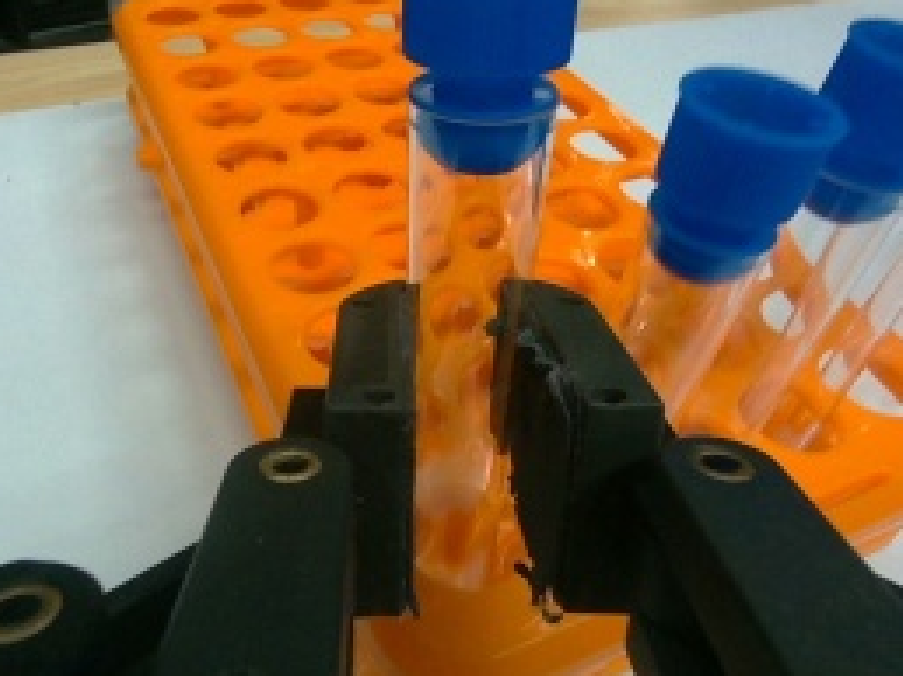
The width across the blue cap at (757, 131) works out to 14 millimetres.
